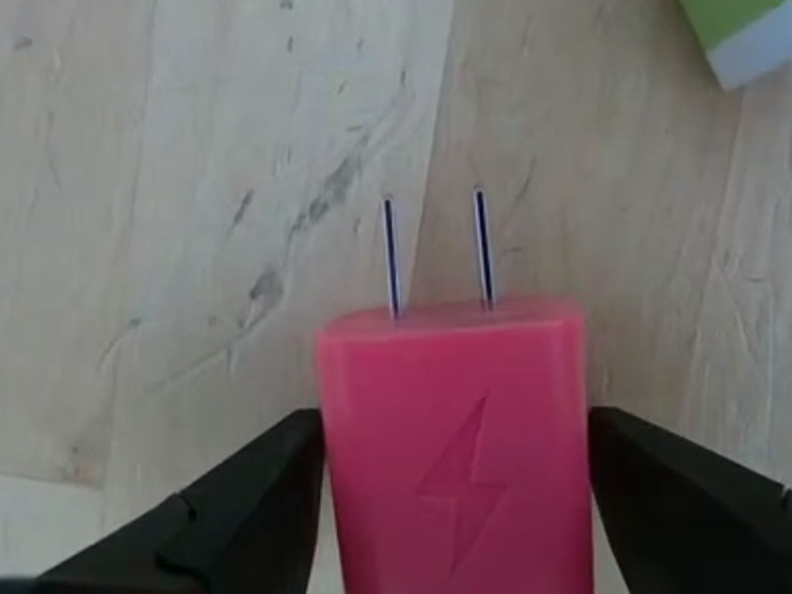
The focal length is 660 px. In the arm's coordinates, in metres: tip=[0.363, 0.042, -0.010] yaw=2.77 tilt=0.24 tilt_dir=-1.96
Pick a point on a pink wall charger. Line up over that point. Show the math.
Pink wall charger: pixel (458, 476)
Where the gripper would land: (454, 430)
Gap right in the image ≈ -0.001 m
Gap up in the image ≈ 0.001 m
Image right, in the arm's axes = (cos(yaw), sin(yaw)) = (cos(2.77), sin(2.77)) = (-0.932, 0.363)
Image up, in the arm's axes = (-sin(yaw), cos(yaw)) = (-0.363, -0.932)
Move = gap right × image right + gap up × image up = -0.001 × (-0.932, 0.363) + 0.001 × (-0.363, -0.932) = (0.001, -0.001) m
Goal = tip + move = (0.363, 0.042) + (0.001, -0.001) = (0.364, 0.041) m
Length of the move = √(0.001² + (-0.001)²) = 0.001 m
Lined up before the move (within 0.02 m)? 0.001 < 0.02, so yes
